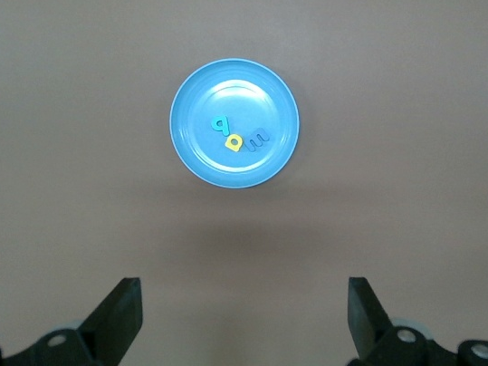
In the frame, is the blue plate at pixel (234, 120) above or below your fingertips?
The blue plate at pixel (234, 120) appears above the fingertips in the frame.
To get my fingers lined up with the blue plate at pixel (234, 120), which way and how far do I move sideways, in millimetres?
About 44 mm left.
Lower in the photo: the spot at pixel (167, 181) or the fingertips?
The fingertips are lower in the photo.
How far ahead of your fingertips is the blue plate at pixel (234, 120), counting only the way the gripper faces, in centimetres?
Still 39.7 cm.
